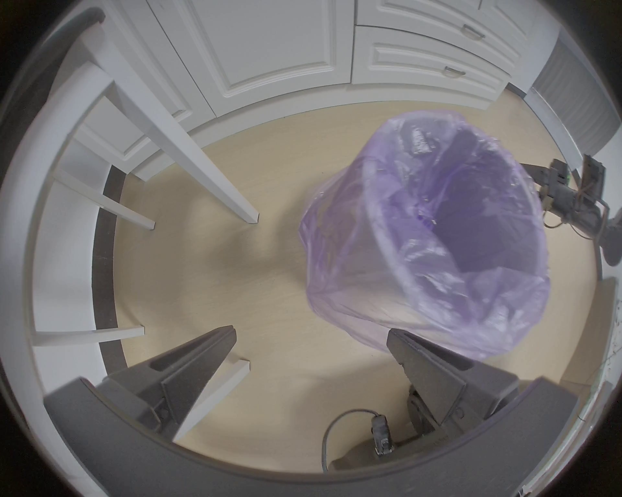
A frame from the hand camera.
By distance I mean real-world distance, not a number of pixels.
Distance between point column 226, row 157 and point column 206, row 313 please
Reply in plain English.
It comes to 435 millimetres.

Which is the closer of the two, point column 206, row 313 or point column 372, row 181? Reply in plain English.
Point column 372, row 181, it seems.

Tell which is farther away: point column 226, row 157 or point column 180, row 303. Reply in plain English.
Point column 226, row 157 sits farther back.

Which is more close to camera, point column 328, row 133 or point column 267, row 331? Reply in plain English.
Point column 267, row 331, it seems.

